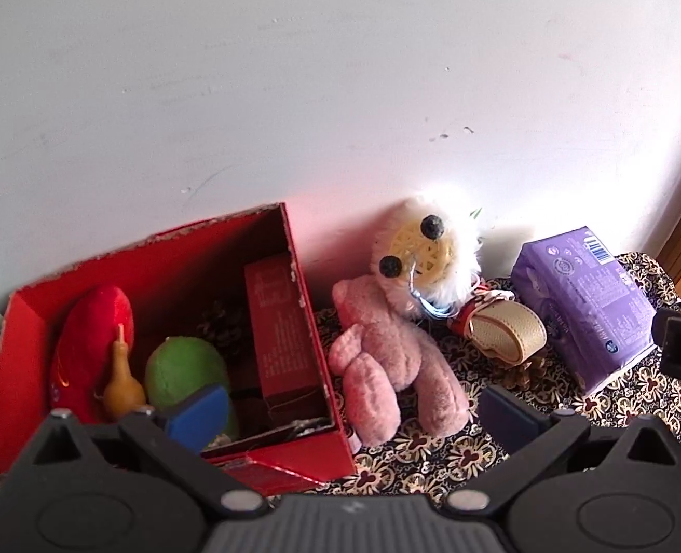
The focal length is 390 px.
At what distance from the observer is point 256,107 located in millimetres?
230

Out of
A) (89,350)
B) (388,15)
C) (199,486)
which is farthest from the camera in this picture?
(89,350)

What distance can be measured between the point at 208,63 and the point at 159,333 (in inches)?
9.97

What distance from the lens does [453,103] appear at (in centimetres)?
25.2

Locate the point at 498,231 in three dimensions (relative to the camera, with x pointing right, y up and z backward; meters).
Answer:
(0.158, 0.047, -0.367)

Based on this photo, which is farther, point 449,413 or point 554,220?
point 554,220

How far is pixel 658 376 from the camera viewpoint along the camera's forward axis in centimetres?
28.1

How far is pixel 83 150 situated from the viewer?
21.7 centimetres

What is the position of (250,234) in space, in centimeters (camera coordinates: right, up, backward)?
(-7.1, 3.4, -29.9)

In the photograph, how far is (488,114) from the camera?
26.2cm

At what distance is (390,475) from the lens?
0.27 metres

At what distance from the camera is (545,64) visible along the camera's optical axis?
23.0 cm

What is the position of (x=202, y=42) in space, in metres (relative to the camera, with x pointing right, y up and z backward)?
(-0.082, 0.139, -0.188)

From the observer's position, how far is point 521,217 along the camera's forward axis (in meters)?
0.36

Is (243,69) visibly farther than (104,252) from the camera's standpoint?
No

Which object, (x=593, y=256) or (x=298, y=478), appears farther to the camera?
(x=593, y=256)

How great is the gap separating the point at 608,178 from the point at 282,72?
0.34 meters

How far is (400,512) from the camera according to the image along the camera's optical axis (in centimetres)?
5.4

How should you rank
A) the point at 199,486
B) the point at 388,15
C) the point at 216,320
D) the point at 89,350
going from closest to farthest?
the point at 199,486 < the point at 388,15 < the point at 89,350 < the point at 216,320

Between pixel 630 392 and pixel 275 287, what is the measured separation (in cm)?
33.8

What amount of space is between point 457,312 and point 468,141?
0.454ft

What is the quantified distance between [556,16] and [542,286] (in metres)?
0.23

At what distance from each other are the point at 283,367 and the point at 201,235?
0.12 metres
